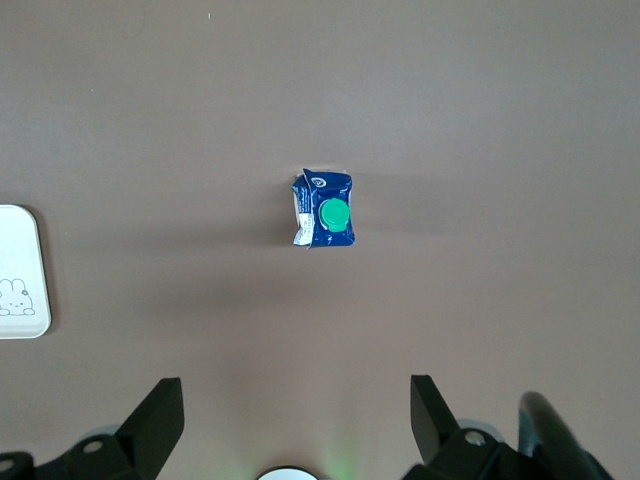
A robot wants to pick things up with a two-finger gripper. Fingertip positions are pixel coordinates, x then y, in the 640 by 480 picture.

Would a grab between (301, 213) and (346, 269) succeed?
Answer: No

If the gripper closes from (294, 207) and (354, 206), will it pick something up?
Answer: Yes

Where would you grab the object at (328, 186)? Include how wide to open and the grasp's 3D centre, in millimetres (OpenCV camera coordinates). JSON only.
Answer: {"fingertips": [[290, 208], [358, 207]], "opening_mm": 75, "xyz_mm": [3, -38, 429]}

